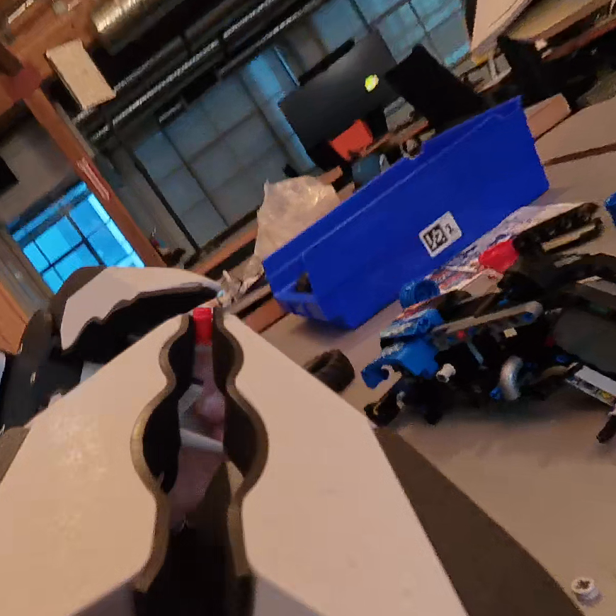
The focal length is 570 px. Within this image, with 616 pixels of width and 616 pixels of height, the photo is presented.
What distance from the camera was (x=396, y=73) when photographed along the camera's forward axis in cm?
289.8

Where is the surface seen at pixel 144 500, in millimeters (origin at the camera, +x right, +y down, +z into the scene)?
(-23, 27, 75)

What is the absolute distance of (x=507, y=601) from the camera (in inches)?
2.75

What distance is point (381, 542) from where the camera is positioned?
0.075 meters

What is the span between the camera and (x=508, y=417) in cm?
33.6

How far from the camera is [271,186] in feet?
3.821

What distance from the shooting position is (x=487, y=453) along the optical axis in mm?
315

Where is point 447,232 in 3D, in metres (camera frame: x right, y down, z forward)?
(0.139, -0.074, 0.664)

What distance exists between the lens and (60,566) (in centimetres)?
6.3

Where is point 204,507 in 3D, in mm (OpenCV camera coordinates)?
(-68, 128, 346)

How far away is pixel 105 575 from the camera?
0.207 feet

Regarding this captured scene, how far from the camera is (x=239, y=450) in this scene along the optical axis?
0.104 m
